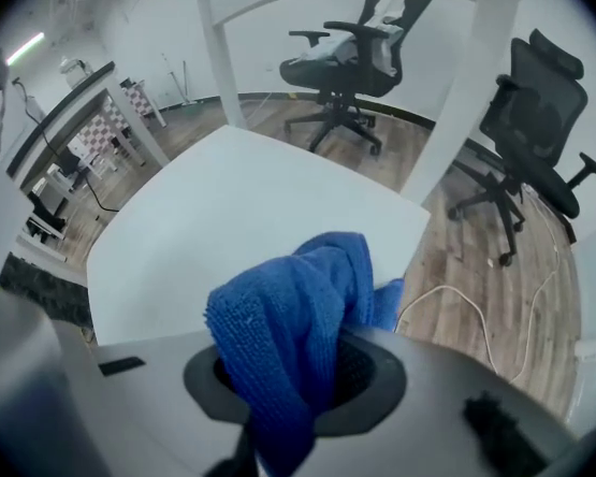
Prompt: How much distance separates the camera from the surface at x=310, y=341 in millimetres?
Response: ~72 millimetres

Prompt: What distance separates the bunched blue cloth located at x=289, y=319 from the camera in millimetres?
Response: ~69 millimetres

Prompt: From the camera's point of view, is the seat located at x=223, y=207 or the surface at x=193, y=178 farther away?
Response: the surface at x=193, y=178

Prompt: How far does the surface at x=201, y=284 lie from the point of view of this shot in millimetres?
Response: ~136 millimetres

